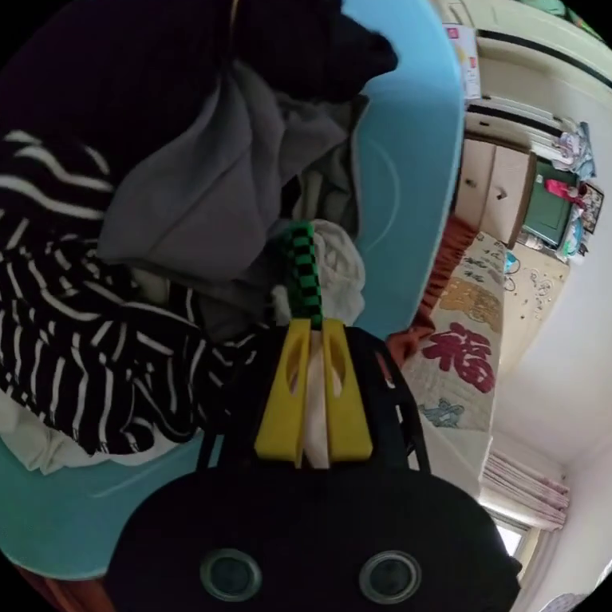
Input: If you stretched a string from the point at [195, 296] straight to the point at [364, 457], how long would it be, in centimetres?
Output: 18.5 centimetres
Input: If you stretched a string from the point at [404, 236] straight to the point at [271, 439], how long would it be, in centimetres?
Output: 30.1 centimetres
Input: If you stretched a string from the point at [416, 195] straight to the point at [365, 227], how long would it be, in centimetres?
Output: 9.5 centimetres
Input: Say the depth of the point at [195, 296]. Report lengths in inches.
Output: 7.4 inches
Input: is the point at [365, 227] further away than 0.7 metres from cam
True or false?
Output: false
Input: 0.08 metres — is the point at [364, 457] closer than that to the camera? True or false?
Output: true
